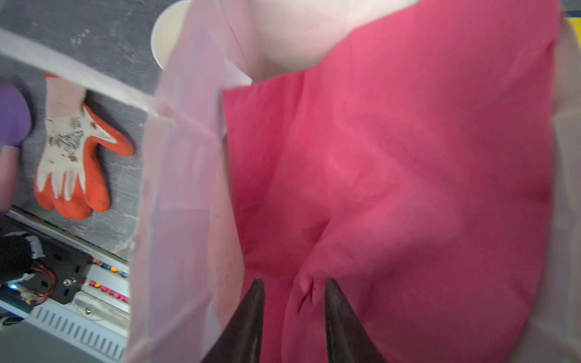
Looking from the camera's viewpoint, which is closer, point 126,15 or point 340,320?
point 340,320

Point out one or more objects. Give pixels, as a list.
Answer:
- pink paper sheet (408, 157)

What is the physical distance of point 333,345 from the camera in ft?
0.25

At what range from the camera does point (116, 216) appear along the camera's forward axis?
330mm

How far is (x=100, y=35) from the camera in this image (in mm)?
360

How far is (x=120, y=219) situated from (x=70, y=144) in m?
0.13

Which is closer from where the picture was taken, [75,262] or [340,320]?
[340,320]

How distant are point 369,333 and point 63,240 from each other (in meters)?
0.46

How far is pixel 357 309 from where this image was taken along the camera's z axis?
0.506 feet

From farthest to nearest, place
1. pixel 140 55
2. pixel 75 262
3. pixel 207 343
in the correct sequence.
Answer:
1. pixel 140 55
2. pixel 75 262
3. pixel 207 343

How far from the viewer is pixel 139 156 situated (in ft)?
1.11

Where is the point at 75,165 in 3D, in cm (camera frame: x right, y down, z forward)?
(-33.8, -1.5, 31.6)

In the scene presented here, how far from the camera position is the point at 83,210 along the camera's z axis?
1.042ft

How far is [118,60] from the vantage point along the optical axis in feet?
1.17

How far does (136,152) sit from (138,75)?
0.413 feet

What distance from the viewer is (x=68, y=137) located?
0.32m

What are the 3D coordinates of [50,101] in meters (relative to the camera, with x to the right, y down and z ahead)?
(-0.389, -0.112, 0.327)

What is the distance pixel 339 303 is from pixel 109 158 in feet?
1.38
